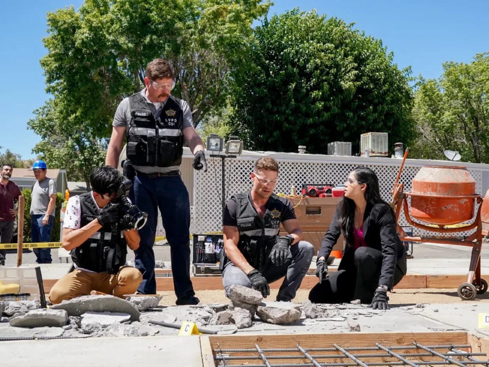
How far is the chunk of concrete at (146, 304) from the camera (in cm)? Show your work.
Edges: (125, 299), (161, 299)
Physical size ≈ 27.1 cm
Size in the image = 161 - 125 = 36 px
Focal length ≈ 550 px
Depth = focal length · physical size / size in the image = 550 · 27.1 / 36 = 414.0 cm
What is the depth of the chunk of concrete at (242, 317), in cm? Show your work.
Edges: (239, 307), (239, 328)
Physical size ≈ 13.9 cm
Size in the image = 328 - 307 = 21 px
Depth = focal length · physical size / size in the image = 550 · 13.9 / 21 = 364.0 cm
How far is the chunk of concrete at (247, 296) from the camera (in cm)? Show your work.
Edges: (228, 291), (263, 298)
Physical size ≈ 24.8 cm
Size in the image = √((263 - 228)² + (298 - 291)²) = 36 px
Depth = focal length · physical size / size in the image = 550 · 24.8 / 36 = 378.9 cm
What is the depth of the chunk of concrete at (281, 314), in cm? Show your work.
Edges: (256, 313), (301, 313)
Physical size ≈ 30.3 cm
Size in the image = 301 - 256 = 45 px
Depth = focal length · physical size / size in the image = 550 · 30.3 / 45 = 370.3 cm
